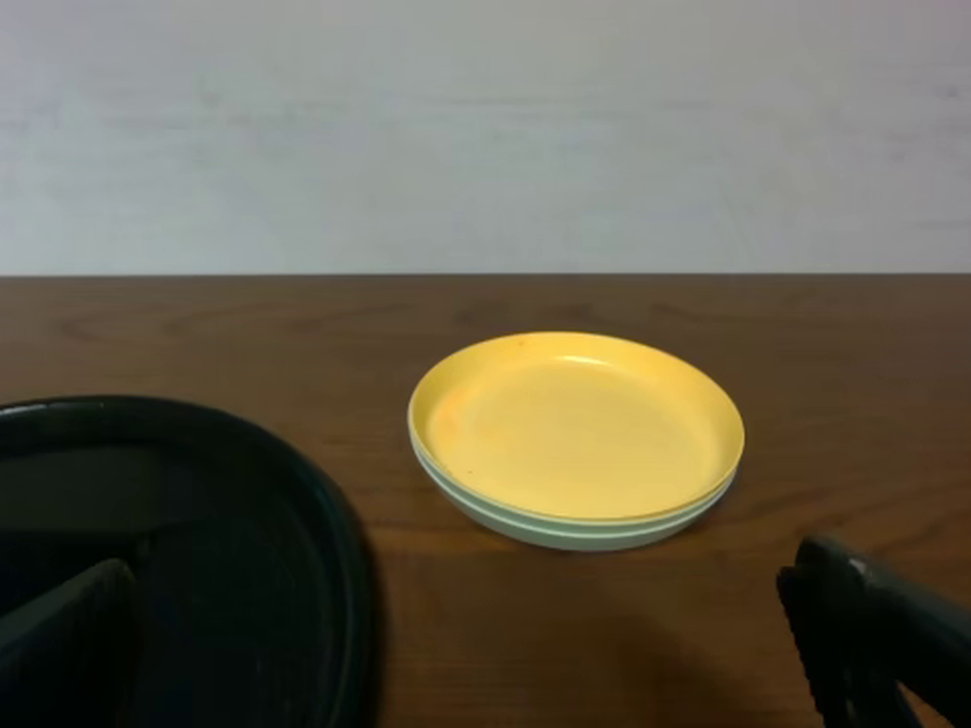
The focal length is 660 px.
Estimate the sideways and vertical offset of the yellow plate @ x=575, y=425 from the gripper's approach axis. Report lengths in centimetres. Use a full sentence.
It's 7.7 centimetres right and 13.0 centimetres down in the gripper's frame.

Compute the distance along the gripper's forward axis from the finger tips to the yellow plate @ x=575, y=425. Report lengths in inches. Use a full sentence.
Measured along the approach axis, the fingertips are short of the yellow plate @ x=575, y=425 by 10.9 inches.

